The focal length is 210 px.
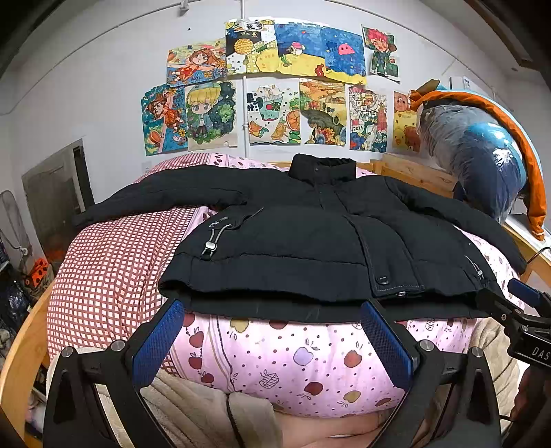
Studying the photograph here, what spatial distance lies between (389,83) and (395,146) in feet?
1.302

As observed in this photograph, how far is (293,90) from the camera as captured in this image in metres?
0.859

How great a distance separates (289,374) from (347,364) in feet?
0.180

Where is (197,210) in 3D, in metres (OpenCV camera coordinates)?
(-0.155, -0.058, 0.420)

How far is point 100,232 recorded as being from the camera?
0.288 metres

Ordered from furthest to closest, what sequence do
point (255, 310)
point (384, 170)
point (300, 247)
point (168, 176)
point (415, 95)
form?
1. point (384, 170)
2. point (415, 95)
3. point (168, 176)
4. point (300, 247)
5. point (255, 310)

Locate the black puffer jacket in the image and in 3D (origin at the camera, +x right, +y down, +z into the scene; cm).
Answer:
(310,238), at (3.8, 0.0, 21.4)

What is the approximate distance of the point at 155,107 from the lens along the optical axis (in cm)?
80.9

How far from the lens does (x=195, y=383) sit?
187mm

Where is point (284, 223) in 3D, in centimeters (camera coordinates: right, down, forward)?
(1.3, -1.6, 22.8)

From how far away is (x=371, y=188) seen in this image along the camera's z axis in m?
0.595

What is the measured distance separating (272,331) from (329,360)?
0.060m

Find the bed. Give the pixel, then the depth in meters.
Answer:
(276, 362), 0.169 meters

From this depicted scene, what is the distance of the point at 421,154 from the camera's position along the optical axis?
107.3 cm

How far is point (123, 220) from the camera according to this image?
323 mm

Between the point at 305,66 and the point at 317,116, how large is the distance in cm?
28.4

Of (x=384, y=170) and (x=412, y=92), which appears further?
(x=384, y=170)

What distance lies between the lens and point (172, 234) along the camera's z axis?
33.5cm

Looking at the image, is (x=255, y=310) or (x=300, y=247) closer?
(x=255, y=310)
